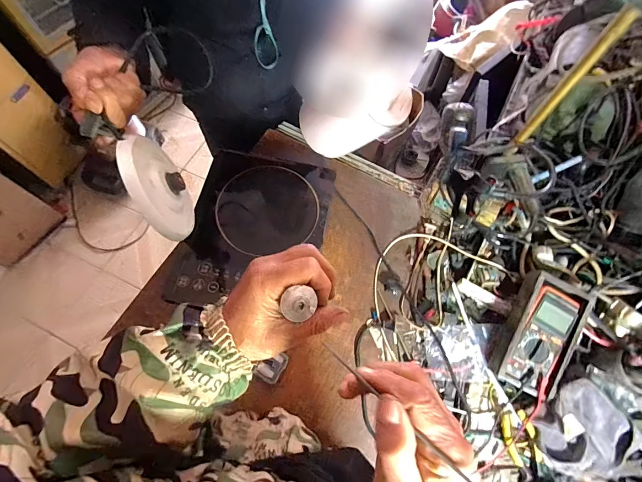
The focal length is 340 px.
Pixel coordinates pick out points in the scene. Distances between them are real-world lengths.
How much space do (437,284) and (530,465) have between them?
348mm

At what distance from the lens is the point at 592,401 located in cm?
55.1

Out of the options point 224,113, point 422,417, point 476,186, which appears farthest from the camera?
point 224,113

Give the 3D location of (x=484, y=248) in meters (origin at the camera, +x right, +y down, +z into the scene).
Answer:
(0.362, 0.017, 0.721)

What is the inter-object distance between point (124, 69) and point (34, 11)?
4.170 ft

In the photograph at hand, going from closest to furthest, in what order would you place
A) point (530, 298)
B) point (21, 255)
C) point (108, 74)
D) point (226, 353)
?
1. point (226, 353)
2. point (108, 74)
3. point (530, 298)
4. point (21, 255)

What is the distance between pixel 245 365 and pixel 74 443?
137 millimetres

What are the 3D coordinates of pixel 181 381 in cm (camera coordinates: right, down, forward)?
(-11.5, 11.6, 28.7)

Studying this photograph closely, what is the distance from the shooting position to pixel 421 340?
26.54 inches

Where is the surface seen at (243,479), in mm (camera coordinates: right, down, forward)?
(-70, 221, 321)

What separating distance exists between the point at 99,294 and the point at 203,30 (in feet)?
4.376

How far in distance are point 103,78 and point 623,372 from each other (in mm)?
958

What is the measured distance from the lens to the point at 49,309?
1.563m

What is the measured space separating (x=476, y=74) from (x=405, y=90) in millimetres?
675

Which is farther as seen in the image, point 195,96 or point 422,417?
point 195,96

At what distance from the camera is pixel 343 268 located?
72.9 cm

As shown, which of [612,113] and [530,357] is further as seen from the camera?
[612,113]

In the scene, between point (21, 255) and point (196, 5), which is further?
point (21, 255)

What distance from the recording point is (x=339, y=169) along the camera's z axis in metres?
0.810

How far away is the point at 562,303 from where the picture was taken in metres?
0.611

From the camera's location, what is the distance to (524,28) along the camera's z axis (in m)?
1.114

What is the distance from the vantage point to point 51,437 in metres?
0.275

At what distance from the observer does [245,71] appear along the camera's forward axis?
0.819 meters
